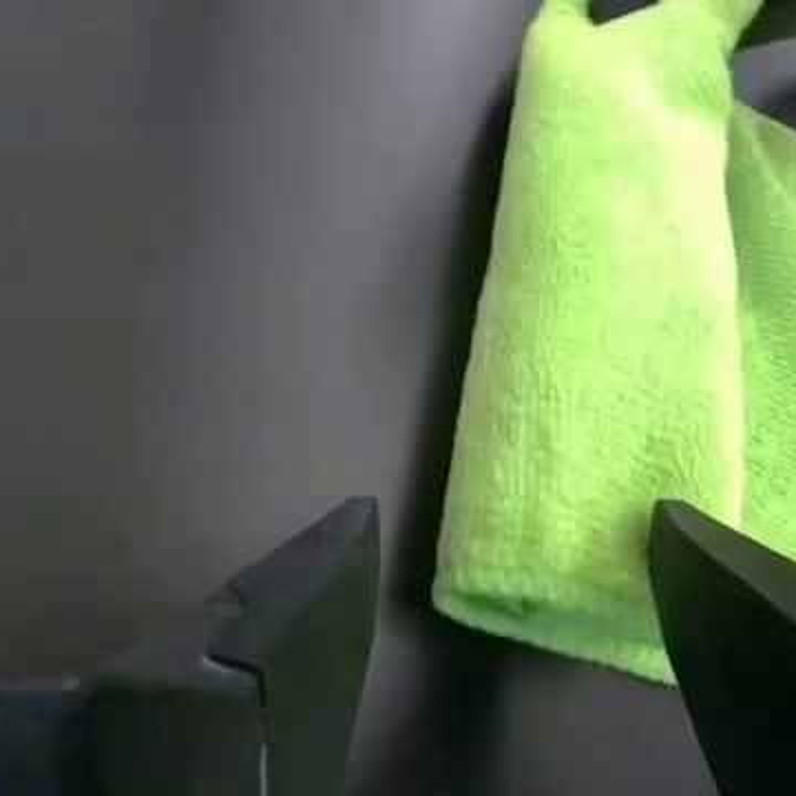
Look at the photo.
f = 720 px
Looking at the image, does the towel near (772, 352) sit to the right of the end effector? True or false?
true
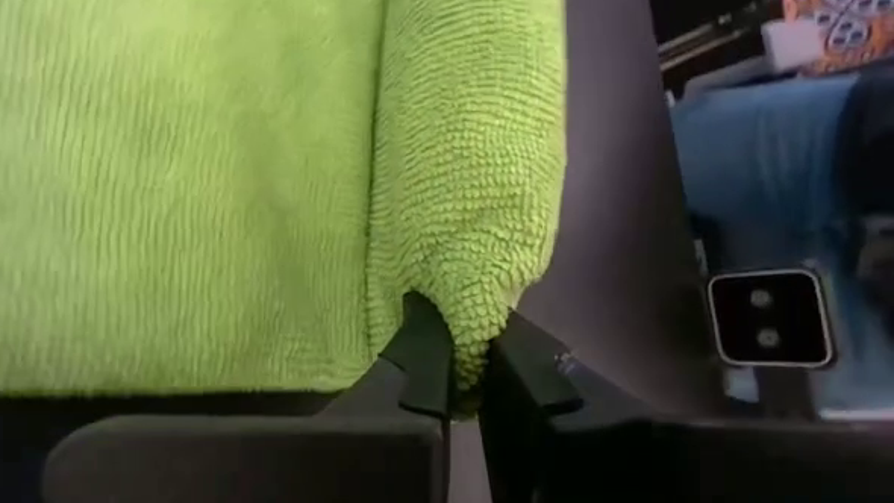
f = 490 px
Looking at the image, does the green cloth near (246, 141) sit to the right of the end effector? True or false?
false
